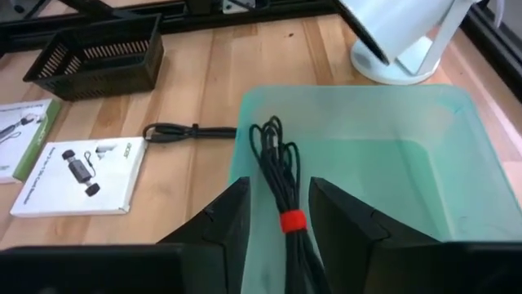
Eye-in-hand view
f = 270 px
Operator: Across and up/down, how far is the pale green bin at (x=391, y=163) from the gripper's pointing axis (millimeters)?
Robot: Right: 117 millimeters, down: 51 millimeters.
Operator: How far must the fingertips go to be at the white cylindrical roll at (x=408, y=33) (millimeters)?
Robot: 227 millimeters.
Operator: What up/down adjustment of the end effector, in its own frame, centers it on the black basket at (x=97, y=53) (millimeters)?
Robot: Up: 46 millimeters.
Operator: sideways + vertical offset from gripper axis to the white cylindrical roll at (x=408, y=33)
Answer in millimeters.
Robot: Right: 129 millimeters, up: 68 millimeters.
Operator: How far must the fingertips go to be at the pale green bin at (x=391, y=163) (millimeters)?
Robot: 188 millimeters.
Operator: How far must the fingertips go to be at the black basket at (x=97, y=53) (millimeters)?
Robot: 421 millimeters.
